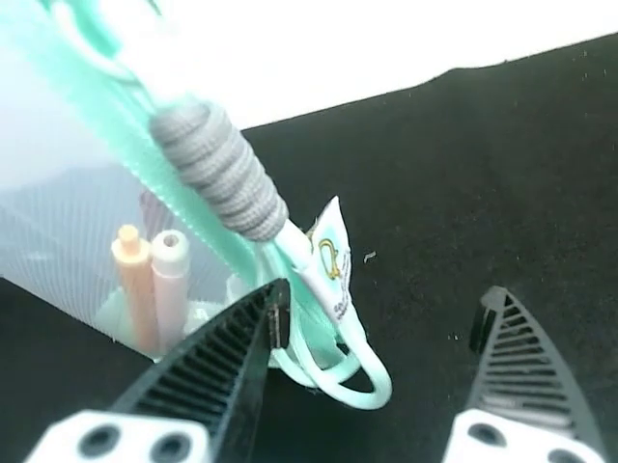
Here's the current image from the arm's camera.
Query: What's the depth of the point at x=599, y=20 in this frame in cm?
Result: 36.5 centimetres
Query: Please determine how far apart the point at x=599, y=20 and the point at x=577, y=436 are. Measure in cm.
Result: 41.1 centimetres
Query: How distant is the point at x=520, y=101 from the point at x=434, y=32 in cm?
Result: 9.3 centimetres
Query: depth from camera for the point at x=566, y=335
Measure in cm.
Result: 20.6 centimetres
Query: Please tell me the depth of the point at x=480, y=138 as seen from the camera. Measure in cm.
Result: 32.7 centimetres
